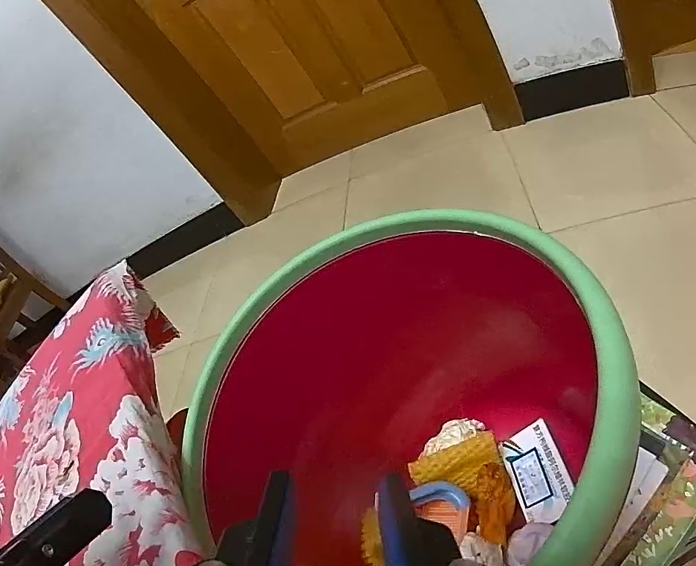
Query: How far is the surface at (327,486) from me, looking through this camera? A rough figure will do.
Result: The distance between the lens and the surface at (327,486) is 0.33 m.
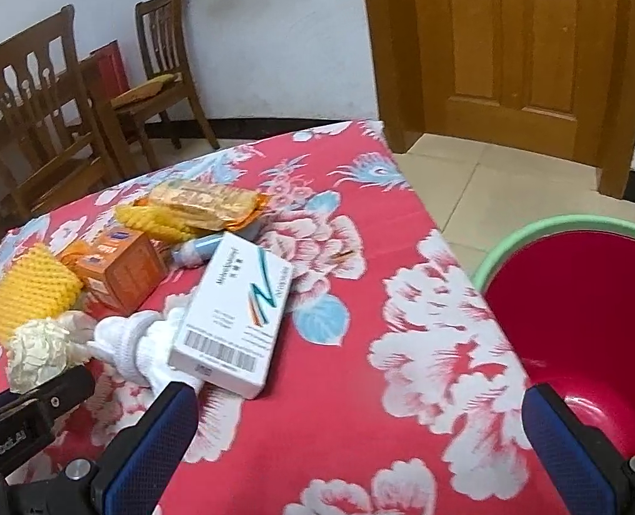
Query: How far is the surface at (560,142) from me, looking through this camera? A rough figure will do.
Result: The distance between the lens and the surface at (560,142) is 1.26 m.
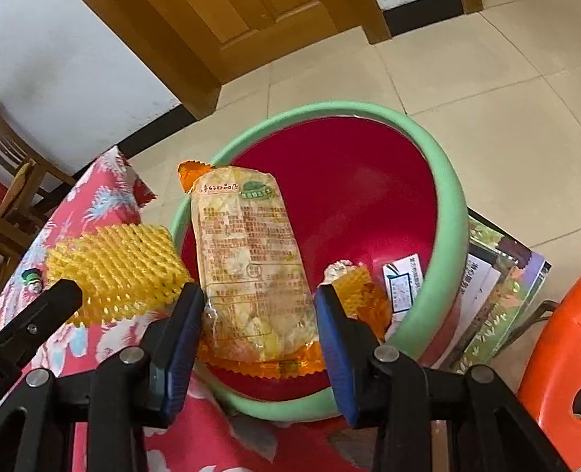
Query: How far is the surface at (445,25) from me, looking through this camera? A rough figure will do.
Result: The distance between the lens and the surface at (445,25) is 1.00 m.
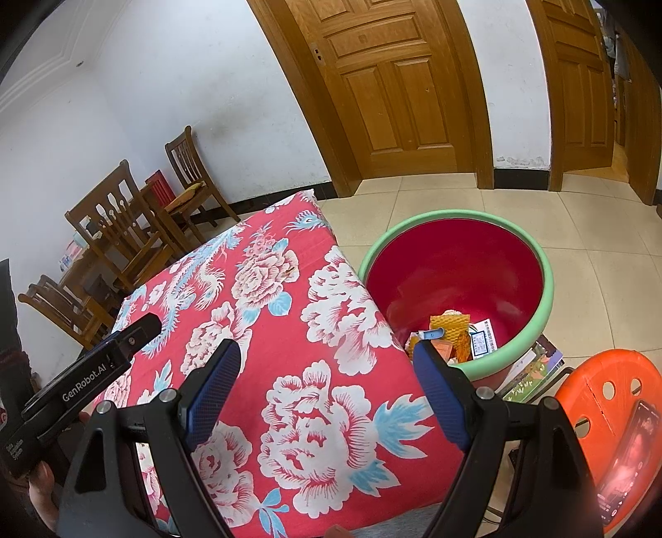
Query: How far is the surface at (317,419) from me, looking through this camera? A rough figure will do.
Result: The distance between the lens and the surface at (317,419) is 0.19 m.
